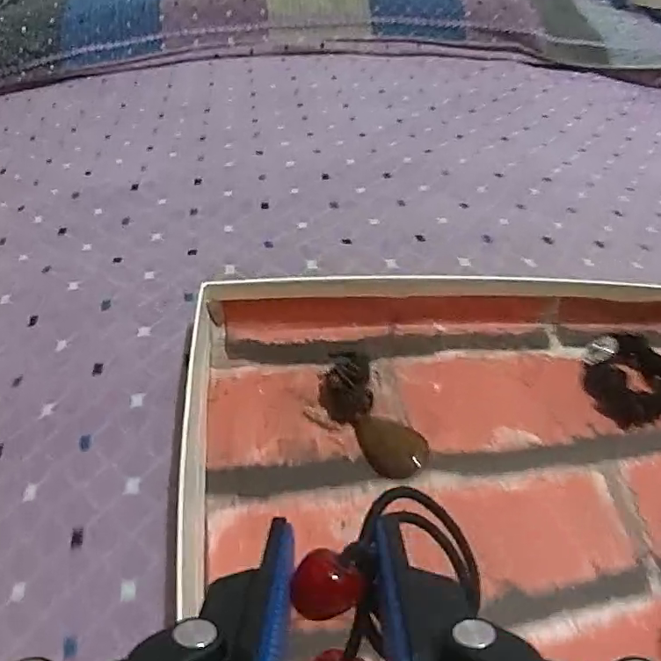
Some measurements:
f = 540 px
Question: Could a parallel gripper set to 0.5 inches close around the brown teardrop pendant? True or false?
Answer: false

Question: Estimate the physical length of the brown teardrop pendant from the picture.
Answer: 1.5 inches

